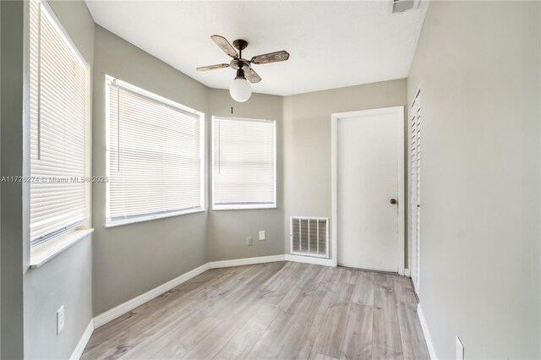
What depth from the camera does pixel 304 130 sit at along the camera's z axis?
12.2ft

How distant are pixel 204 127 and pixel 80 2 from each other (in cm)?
179

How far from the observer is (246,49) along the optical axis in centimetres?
247

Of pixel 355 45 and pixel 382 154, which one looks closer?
pixel 355 45

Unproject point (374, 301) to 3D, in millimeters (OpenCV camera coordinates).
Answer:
(1064, 1246, 2523)

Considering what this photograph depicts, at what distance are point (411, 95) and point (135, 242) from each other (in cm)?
334

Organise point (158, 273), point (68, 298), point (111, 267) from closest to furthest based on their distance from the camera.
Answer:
point (68, 298), point (111, 267), point (158, 273)

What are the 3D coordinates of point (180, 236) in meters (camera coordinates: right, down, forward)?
(-1.10, 0.69, 3.01)

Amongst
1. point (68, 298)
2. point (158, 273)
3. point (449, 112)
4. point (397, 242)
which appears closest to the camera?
point (449, 112)

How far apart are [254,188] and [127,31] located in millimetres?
2361

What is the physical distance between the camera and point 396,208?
325 centimetres

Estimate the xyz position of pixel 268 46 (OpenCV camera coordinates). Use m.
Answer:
(-0.02, -1.30, 2.39)

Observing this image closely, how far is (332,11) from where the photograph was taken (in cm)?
191

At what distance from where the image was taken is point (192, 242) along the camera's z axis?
320 cm

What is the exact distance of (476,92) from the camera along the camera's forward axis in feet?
3.34

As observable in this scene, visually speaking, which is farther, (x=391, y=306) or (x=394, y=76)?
(x=394, y=76)

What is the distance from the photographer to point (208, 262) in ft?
11.5

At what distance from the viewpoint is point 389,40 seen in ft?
7.52

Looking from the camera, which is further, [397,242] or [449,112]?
[397,242]

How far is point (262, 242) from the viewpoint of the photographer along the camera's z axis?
372 centimetres

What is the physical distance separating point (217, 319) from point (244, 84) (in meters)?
2.12

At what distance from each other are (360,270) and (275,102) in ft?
8.97

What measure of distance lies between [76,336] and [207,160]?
7.51ft
